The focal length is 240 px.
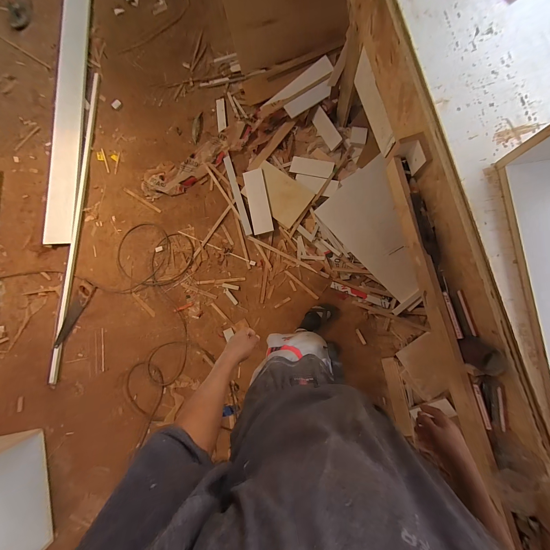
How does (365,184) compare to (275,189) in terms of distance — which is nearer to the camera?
(365,184)

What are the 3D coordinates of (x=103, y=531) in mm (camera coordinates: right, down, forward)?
(-118, 176, 165)

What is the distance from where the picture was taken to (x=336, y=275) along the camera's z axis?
4.032 feet

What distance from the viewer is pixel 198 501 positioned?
6.48 inches

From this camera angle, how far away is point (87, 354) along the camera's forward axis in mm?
1320

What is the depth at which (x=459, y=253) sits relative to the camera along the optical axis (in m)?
0.614

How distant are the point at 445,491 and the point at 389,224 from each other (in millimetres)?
1082

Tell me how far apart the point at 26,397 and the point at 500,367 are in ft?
6.854

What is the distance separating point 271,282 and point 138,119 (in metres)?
1.330

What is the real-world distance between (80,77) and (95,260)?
47.65 inches

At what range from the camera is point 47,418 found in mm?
1328

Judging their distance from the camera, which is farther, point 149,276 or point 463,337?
point 149,276

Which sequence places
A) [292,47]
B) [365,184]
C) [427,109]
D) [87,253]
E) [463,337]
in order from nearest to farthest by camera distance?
[427,109] < [463,337] < [365,184] < [292,47] < [87,253]

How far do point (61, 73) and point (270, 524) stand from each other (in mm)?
2463

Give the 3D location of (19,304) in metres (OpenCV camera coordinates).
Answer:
(-1.478, 0.171, 1.385)

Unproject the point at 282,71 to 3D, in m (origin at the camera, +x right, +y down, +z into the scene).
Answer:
(0.043, -1.157, 1.362)

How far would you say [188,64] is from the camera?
1477mm

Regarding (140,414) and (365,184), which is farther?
(140,414)

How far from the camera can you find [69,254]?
144.1 cm

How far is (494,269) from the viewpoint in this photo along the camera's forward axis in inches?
17.64

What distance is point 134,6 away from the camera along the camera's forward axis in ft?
5.125

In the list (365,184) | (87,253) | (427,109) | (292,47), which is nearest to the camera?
(427,109)

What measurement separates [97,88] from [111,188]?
27.03 inches
